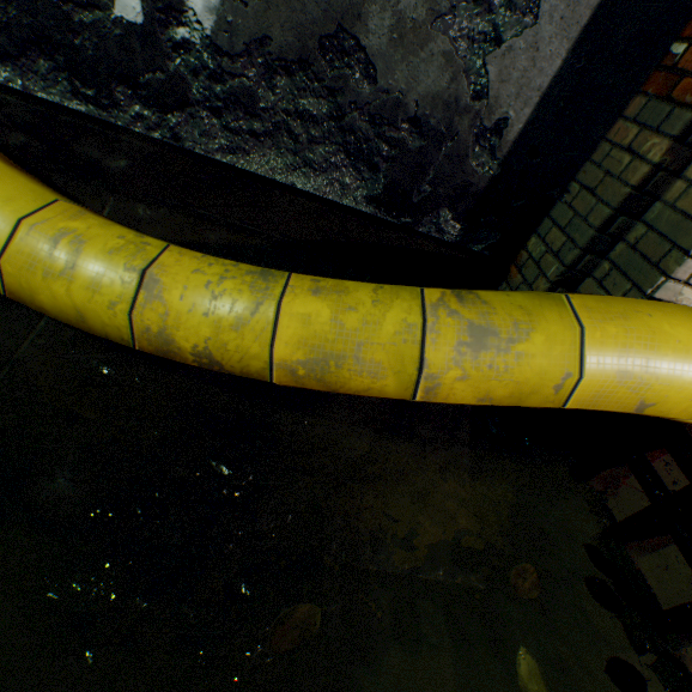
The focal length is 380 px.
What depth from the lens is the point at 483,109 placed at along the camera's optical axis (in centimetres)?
166

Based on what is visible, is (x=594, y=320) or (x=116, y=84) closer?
(x=594, y=320)

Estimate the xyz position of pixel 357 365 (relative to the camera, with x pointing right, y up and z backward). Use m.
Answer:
(0.03, -0.06, -1.21)

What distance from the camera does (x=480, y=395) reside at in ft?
4.15

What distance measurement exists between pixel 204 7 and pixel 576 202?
1762mm

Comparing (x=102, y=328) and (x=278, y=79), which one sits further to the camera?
(x=278, y=79)

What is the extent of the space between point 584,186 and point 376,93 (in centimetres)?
102

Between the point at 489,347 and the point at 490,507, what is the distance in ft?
2.74

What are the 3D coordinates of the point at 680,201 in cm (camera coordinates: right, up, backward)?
(126, 55, -145)

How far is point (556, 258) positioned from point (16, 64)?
251 centimetres

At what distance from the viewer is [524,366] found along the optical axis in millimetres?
1192

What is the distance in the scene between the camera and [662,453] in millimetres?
1717

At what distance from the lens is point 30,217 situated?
1206mm

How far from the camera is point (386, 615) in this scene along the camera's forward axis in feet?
4.45

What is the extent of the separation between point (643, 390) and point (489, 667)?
106 centimetres

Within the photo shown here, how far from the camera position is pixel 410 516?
1500 millimetres

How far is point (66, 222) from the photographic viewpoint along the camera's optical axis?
4.07 feet

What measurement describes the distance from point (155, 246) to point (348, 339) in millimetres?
736

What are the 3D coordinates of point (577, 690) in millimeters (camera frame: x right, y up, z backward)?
(813, -1207, -1415)

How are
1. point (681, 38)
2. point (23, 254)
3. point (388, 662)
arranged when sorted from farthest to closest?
point (681, 38)
point (388, 662)
point (23, 254)

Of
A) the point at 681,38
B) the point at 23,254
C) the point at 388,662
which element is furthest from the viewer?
the point at 681,38

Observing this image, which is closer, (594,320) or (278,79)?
(594,320)

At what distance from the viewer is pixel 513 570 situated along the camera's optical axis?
136cm
